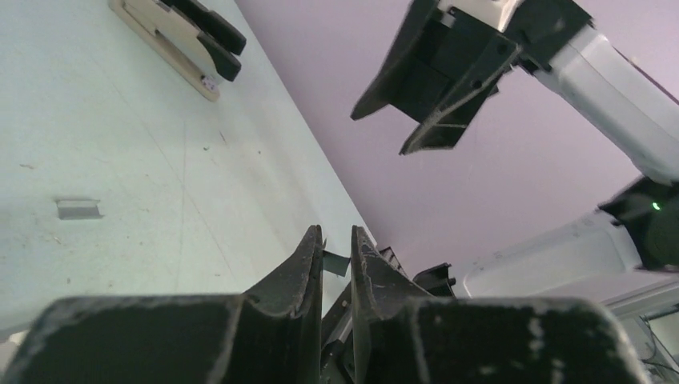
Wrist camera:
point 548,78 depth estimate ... 35.8 cm
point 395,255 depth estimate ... 78.4 cm
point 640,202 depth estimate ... 35.5 cm
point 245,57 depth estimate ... 64.6 cm
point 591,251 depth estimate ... 36.4 cm
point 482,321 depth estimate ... 3.3 cm
